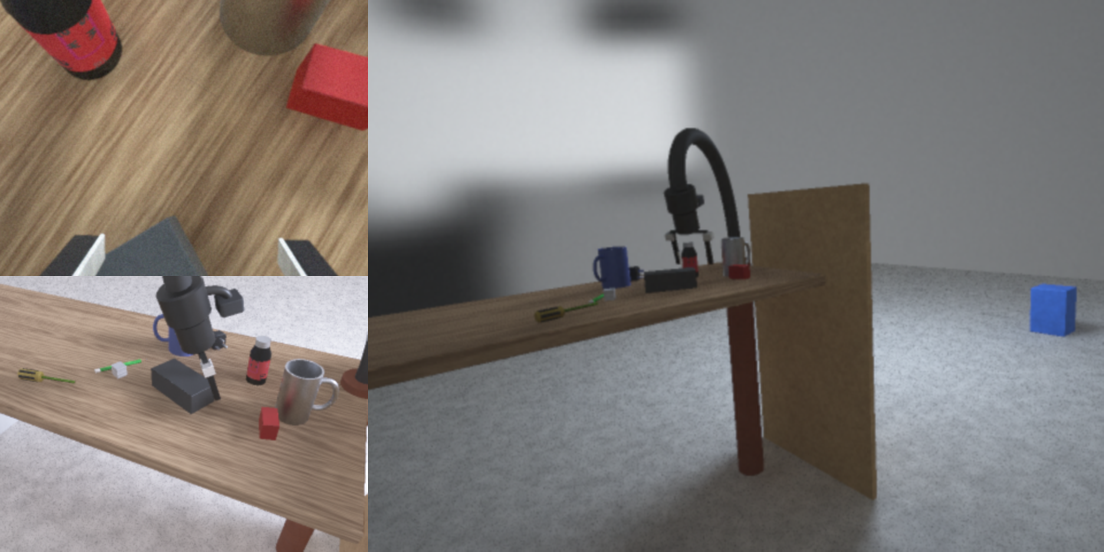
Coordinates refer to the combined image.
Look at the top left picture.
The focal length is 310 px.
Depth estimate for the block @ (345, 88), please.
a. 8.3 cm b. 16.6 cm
b
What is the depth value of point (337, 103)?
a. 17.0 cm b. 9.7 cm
a
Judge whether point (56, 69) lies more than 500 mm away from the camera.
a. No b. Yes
a
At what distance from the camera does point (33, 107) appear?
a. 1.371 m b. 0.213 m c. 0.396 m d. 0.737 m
b
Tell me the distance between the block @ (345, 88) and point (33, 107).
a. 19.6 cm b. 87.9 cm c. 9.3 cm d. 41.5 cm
a
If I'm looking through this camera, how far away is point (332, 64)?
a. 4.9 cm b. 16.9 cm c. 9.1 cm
b
